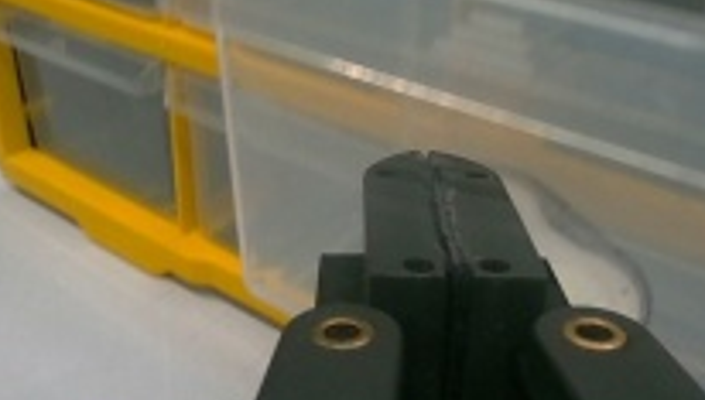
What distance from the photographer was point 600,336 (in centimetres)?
7.6

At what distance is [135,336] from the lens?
0.312 metres

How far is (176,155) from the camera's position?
311 millimetres

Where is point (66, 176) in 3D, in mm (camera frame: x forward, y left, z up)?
(371, 141, 12)

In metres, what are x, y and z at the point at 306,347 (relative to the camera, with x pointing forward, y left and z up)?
(0.072, 0.004, -0.014)

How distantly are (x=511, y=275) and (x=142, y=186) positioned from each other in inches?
11.23

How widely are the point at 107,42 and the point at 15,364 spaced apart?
0.134 metres

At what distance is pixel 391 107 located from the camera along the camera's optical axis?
0.169 metres

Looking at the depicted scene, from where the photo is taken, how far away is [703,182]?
0.401 ft

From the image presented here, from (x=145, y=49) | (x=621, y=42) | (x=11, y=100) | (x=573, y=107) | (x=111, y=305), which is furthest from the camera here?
(x=11, y=100)

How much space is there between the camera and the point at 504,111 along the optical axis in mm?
148

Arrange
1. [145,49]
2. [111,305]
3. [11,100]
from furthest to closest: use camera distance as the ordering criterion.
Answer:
[11,100] → [111,305] → [145,49]

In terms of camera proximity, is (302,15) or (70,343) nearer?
(302,15)

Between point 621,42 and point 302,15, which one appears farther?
point 302,15

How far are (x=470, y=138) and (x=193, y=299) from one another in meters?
0.205

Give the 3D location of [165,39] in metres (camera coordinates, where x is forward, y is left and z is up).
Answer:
(0.283, 0.071, 0.061)

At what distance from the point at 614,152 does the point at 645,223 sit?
2.0 centimetres

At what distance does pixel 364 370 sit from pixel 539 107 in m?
0.085

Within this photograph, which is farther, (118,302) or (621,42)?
(118,302)

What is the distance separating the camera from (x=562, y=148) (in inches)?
5.70

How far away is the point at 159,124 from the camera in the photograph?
313mm

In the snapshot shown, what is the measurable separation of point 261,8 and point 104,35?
0.157m

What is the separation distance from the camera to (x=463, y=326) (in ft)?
0.275
